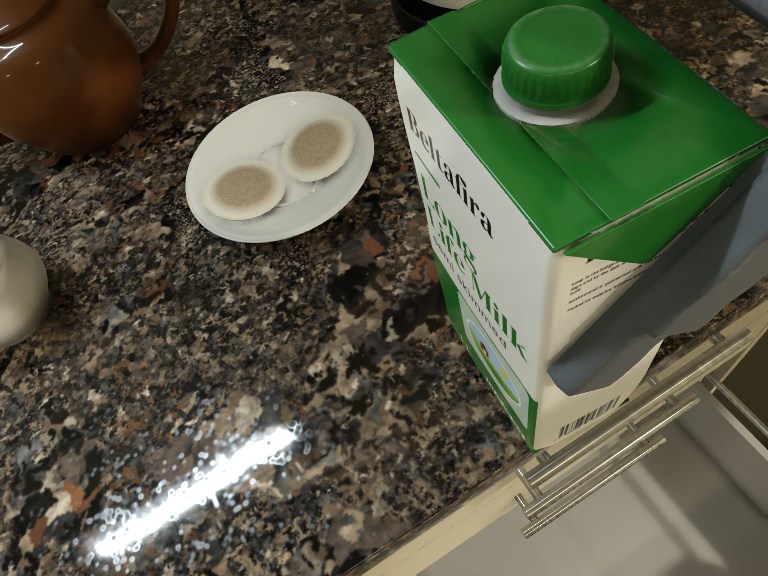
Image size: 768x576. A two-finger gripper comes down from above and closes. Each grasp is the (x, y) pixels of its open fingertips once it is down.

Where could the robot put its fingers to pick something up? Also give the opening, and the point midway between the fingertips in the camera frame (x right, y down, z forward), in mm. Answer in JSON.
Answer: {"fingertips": [[459, 78], [661, 73]], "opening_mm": 50, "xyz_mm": [44, -54, 148]}

